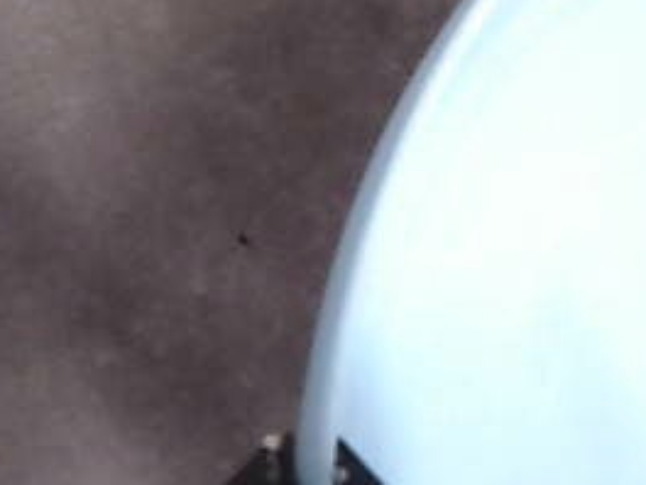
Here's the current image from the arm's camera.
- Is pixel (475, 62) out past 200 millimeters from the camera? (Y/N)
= N
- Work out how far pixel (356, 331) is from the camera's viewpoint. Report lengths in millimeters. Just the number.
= 138
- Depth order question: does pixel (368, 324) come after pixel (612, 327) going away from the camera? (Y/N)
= N
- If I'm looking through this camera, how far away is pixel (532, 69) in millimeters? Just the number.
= 159
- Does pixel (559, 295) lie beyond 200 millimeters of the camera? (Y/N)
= N
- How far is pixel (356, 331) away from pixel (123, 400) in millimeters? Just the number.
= 188
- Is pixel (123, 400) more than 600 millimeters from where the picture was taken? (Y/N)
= N
